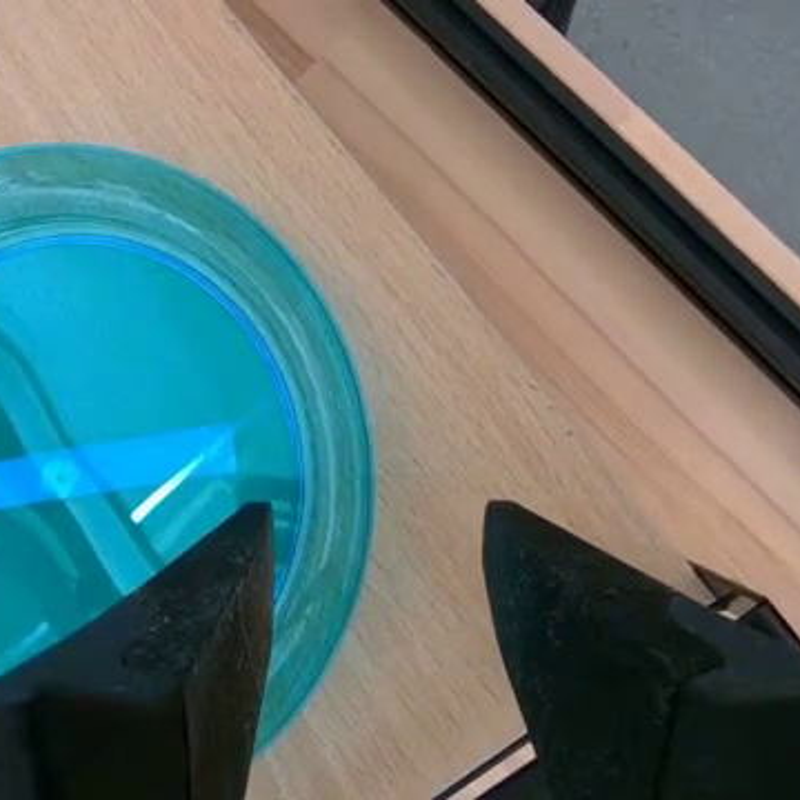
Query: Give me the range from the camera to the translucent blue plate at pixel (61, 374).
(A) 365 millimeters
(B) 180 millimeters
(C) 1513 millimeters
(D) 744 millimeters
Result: B
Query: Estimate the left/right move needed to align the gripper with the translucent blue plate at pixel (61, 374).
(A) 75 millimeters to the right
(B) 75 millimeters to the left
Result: B
